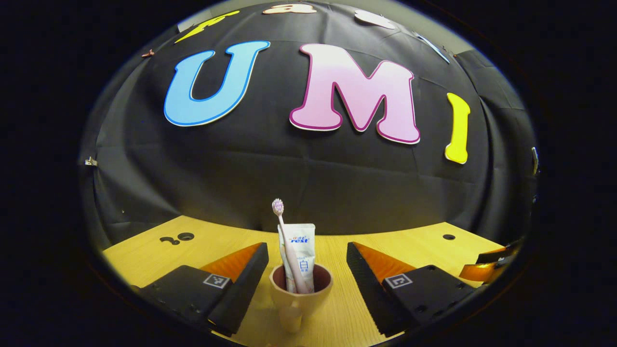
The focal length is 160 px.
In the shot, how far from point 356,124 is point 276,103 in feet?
0.63

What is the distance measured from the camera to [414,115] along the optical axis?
32.9cm

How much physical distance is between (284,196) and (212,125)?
278 mm

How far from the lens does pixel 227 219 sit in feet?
1.36

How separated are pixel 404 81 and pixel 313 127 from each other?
0.33 meters

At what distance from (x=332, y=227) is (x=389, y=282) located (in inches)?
14.68

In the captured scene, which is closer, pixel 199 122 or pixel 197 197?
pixel 199 122

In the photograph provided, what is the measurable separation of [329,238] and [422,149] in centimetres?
40.4

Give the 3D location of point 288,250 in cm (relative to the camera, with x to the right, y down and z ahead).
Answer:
(-2.2, 9.6, 15.7)

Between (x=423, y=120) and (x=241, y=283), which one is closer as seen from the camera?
(x=241, y=283)

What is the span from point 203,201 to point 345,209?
421 millimetres

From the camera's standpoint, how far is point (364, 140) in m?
0.34

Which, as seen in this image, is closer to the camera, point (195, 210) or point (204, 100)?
point (204, 100)

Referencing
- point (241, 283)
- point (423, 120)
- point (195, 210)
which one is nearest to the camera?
point (241, 283)

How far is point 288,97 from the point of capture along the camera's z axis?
0.31 m

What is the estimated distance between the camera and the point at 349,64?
0.29 m

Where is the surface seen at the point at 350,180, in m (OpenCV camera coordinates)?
(0.107, 0.012, 0.376)

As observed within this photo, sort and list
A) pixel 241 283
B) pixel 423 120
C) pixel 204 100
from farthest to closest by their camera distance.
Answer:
pixel 423 120 > pixel 204 100 > pixel 241 283

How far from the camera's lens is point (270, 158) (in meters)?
0.35

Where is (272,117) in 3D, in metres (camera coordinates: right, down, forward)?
(-0.079, -0.152, 0.318)

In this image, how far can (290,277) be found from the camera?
15.0 centimetres

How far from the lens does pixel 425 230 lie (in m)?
0.42

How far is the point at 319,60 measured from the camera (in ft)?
0.92
